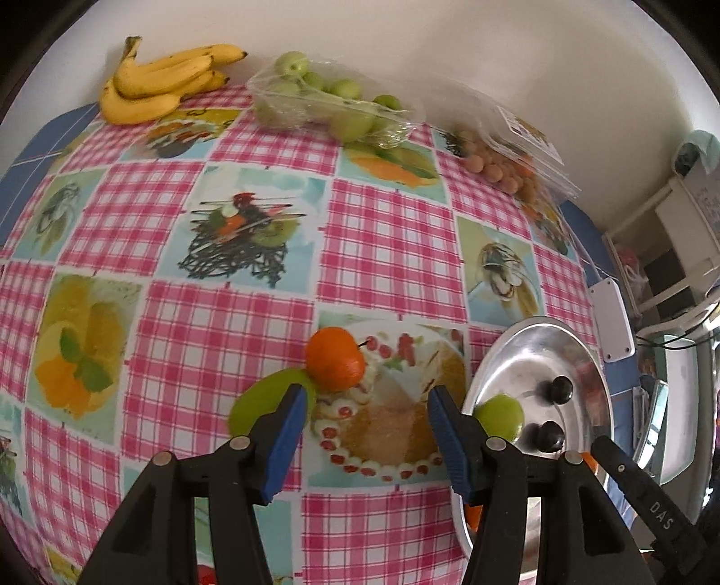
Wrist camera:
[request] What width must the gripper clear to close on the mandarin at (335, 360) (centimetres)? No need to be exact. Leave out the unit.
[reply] 3
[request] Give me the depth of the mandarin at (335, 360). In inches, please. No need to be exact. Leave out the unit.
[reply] 6
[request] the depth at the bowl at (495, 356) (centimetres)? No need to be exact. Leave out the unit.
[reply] 17
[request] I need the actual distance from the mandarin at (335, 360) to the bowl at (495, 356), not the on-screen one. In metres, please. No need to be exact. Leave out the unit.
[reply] 0.11
